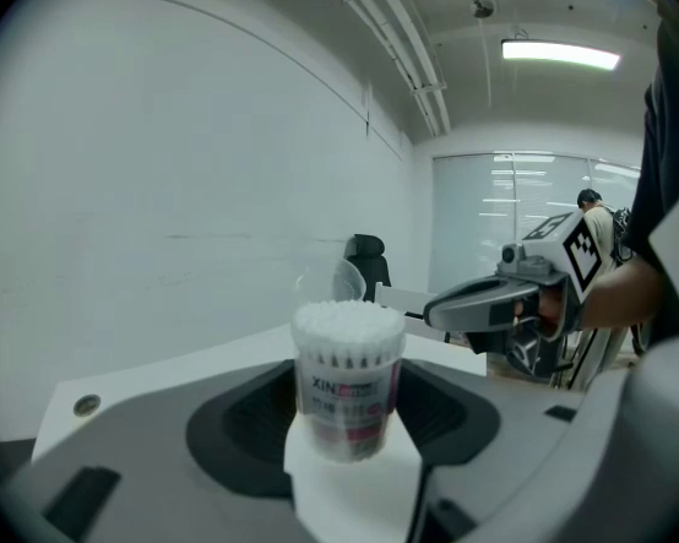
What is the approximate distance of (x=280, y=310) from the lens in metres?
0.909

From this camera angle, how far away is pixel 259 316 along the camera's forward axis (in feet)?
2.677

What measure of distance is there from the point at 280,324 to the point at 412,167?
266.5cm

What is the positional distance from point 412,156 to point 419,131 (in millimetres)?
449

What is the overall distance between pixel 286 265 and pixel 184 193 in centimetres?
54.3

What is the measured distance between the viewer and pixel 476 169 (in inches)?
76.40

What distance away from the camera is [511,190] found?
171.3cm

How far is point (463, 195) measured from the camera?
2.094 m

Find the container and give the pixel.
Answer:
[347,379]

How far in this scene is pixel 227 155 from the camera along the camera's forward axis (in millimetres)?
605

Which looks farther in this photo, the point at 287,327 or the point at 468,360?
the point at 287,327

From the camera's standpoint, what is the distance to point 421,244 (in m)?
2.491

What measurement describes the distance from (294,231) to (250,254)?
26.9 centimetres

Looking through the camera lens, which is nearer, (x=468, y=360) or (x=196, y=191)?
(x=468, y=360)

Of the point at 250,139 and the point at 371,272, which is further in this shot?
the point at 371,272

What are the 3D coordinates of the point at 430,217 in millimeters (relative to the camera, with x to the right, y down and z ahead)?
(1281, -764, 2373)

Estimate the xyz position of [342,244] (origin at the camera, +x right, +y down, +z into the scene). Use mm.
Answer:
(20, -186, 1256)

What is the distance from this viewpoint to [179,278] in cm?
53.7
